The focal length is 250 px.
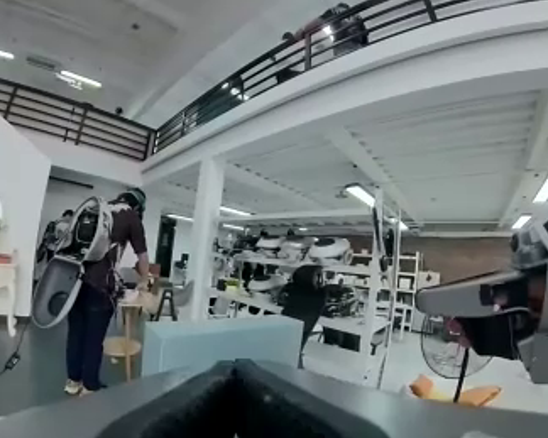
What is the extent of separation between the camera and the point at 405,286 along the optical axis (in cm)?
611.6

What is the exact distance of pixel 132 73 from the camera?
6.112 metres

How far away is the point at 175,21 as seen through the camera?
4570 mm

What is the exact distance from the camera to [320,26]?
2464 millimetres

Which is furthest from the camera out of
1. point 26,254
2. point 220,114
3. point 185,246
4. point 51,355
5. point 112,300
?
point 185,246

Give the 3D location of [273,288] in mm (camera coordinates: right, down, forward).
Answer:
(-1, 696, 2494)

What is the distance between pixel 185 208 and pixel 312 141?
5.102 meters

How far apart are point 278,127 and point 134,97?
650.7 centimetres

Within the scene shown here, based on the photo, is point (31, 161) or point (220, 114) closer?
point (31, 161)

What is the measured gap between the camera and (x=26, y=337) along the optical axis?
1723 millimetres

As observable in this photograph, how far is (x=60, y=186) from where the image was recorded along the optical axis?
4.026 meters

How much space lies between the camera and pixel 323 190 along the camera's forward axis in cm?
504.0

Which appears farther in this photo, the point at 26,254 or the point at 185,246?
the point at 185,246

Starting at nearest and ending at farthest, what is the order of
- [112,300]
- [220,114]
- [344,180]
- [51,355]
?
[112,300], [51,355], [220,114], [344,180]

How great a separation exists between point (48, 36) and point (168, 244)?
6.782 meters

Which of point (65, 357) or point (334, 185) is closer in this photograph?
point (65, 357)

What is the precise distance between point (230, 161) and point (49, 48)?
6.258 m

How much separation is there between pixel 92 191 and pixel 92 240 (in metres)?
4.273

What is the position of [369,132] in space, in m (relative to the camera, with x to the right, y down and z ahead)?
(1.079, -0.966, 2.761)

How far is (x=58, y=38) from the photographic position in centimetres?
423.5

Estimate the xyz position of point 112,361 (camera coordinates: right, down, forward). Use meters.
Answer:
(-1.463, 1.318, 1.847)

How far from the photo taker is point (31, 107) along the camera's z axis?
10.144ft

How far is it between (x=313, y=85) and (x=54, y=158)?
4300 millimetres
